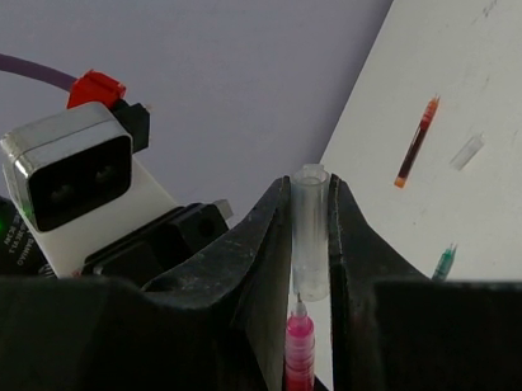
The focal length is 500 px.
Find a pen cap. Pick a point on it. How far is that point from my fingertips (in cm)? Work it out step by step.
Where the fingertips would meet: pixel (310, 191), depth: about 14.9 cm
Pen cap: pixel (311, 182), depth: about 13.9 cm
Forward = object depth - fingertip depth = 13.9 - 14.9 = -1.0 cm
Right of the fingertips: about 0.1 cm
Down from the fingertips: about -0.4 cm
Straight-line distance = sqrt(forward^2 + right^2 + down^2) = sqrt((-1.0)^2 + 0.1^2 + (-0.4)^2) = 1.1 cm
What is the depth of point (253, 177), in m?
0.79
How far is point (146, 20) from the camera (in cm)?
69.4
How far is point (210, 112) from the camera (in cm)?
74.9
